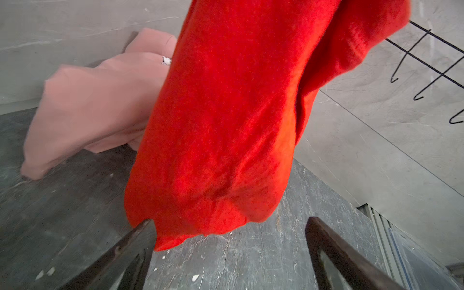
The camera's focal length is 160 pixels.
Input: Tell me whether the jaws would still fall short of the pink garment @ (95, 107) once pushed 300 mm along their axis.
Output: no
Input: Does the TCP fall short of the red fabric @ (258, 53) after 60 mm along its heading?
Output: no
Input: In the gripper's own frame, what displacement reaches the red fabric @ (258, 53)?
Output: 15 mm to the right; 86 mm up; 34 mm forward
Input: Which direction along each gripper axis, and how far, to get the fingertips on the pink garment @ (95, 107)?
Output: 162 mm to the left; 31 mm up; 131 mm forward
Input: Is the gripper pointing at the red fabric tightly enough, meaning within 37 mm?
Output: no
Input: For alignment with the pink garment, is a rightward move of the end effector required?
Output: no
